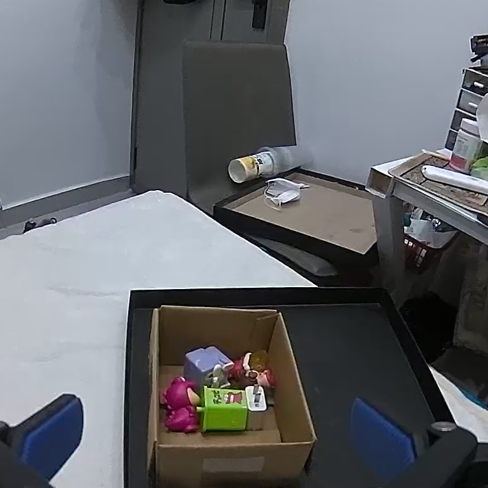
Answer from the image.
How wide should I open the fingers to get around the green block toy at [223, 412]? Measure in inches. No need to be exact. around 2 inches
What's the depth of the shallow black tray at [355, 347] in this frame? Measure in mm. around 644 millimeters
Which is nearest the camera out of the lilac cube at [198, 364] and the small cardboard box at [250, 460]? the small cardboard box
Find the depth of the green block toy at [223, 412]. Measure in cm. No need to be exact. around 48 centimeters
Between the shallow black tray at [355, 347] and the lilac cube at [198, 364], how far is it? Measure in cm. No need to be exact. around 25 centimeters
